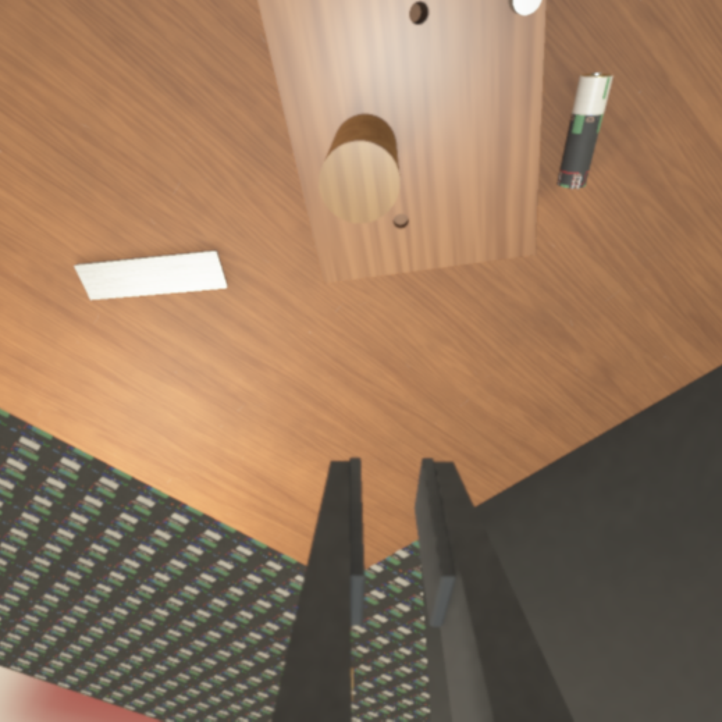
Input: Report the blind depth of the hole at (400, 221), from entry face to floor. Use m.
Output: 0.007
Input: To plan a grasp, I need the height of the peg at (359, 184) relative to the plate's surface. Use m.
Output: 0.066
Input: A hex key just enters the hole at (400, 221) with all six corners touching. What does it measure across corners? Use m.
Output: 0.009
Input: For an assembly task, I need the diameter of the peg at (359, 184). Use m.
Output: 0.036
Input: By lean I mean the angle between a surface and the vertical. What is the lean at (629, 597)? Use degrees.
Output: 0
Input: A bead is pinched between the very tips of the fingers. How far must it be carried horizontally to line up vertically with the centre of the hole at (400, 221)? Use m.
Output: 0.022
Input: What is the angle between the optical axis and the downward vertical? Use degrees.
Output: 37
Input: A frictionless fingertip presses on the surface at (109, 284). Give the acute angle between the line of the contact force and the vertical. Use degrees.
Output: 0
